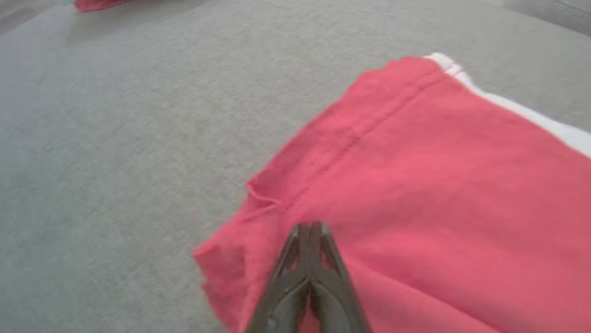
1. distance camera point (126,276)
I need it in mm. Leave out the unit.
146
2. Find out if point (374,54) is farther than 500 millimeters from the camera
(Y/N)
N.
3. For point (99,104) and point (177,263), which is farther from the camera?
point (99,104)
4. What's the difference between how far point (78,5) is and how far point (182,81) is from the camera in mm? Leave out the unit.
118
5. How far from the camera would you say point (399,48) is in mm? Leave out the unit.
224
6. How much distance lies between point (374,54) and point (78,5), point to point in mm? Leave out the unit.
329
